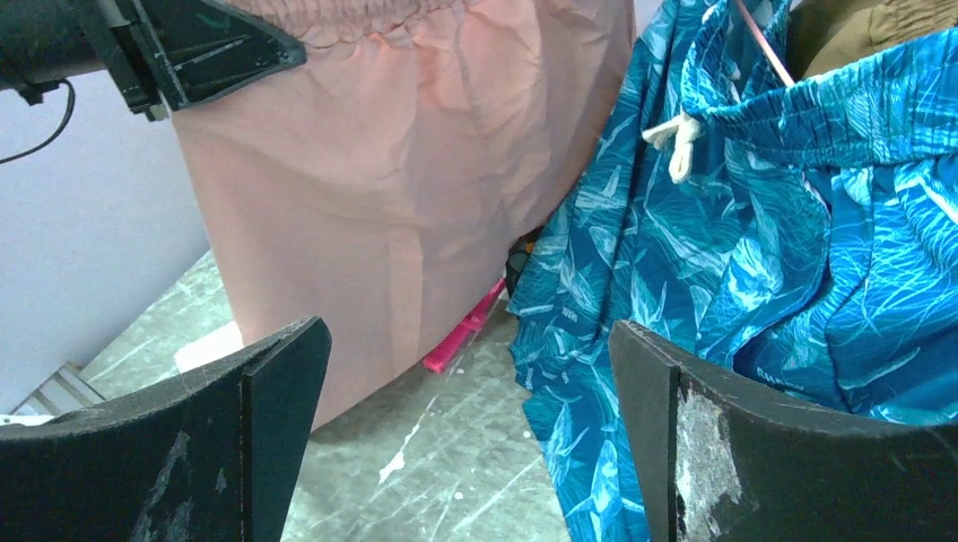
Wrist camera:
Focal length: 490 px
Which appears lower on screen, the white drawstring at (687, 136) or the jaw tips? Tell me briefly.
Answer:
The jaw tips are lower in the 2D image.
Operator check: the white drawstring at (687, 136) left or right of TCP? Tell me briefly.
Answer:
Going by the photo, right.
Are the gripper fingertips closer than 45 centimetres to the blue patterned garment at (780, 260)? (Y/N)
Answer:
Y
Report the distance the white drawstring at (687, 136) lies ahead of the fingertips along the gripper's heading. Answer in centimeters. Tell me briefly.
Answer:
Something like 20.8 centimetres.
